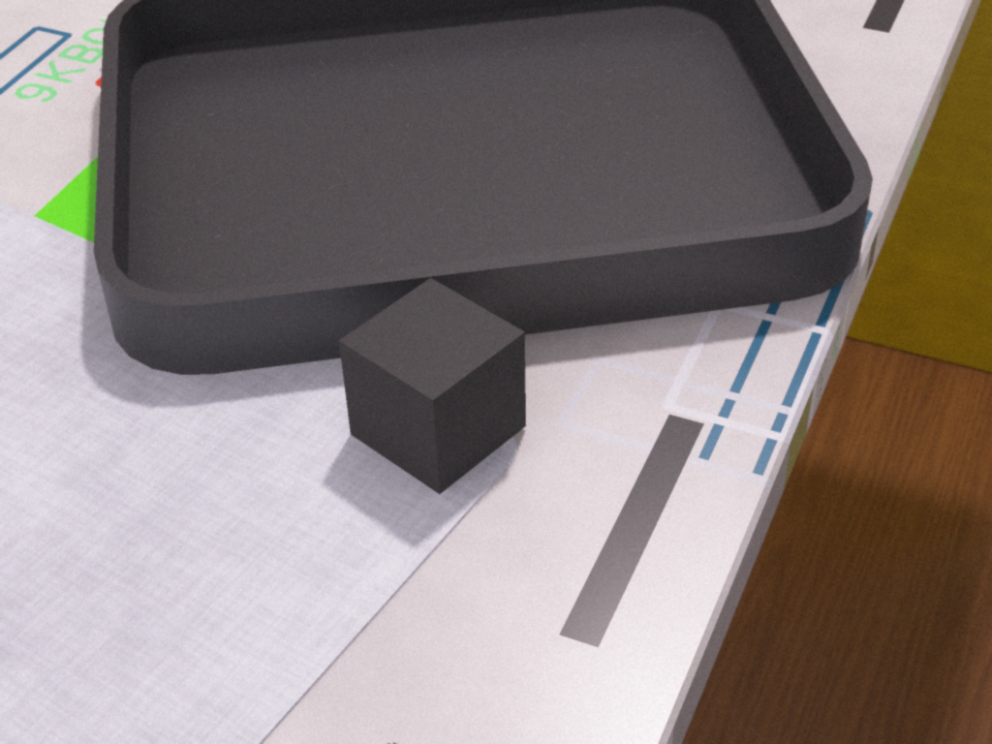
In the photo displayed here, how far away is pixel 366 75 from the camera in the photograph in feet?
2.291

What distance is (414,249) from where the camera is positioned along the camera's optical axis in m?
0.603

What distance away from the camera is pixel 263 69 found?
2.310 feet

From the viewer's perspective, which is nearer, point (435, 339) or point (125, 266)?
point (435, 339)

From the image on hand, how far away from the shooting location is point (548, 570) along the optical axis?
0.487 meters

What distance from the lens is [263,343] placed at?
1.808 feet

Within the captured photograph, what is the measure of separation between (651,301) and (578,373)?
0.040 meters

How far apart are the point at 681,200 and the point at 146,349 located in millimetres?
220

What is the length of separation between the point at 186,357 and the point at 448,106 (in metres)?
0.191

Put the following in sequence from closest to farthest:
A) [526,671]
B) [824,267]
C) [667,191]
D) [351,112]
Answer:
[526,671] < [824,267] < [667,191] < [351,112]

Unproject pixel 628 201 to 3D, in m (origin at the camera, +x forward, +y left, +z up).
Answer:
(0.623, -0.053, 0.069)

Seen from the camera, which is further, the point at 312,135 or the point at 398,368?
the point at 312,135

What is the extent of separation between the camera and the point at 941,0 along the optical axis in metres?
0.744

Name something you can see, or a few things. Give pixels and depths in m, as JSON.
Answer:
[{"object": "tray", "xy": [456, 168], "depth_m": 0.643}]

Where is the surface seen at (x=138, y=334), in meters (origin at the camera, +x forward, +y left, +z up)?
(0.551, 0.127, 0.013)

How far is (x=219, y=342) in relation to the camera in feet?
1.796

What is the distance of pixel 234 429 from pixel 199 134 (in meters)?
0.183

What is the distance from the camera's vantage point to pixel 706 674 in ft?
1.584
